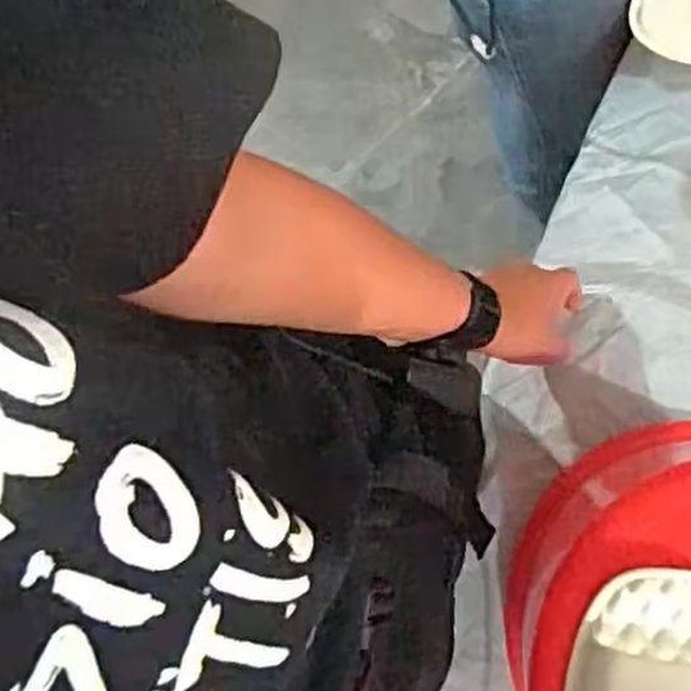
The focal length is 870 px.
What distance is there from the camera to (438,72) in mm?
1503

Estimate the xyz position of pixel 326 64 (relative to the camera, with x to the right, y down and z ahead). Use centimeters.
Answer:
(-3.0, -53.5, 162.4)

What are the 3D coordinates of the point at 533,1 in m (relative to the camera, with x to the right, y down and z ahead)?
(0.165, -0.306, 0.720)

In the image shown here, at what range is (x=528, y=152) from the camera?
1.039 metres

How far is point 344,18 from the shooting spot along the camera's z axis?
5.175 ft

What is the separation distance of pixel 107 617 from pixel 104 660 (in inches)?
0.61

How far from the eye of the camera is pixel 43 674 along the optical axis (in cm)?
28.7

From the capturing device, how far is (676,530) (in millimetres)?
484

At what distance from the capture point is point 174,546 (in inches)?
12.05

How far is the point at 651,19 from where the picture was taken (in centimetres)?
61.5

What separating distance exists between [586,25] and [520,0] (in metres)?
0.064

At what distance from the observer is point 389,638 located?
475 mm

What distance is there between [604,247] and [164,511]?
545 mm

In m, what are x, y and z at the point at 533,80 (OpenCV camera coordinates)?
(0.194, -0.275, 0.849)

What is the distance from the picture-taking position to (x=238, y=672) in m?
0.351
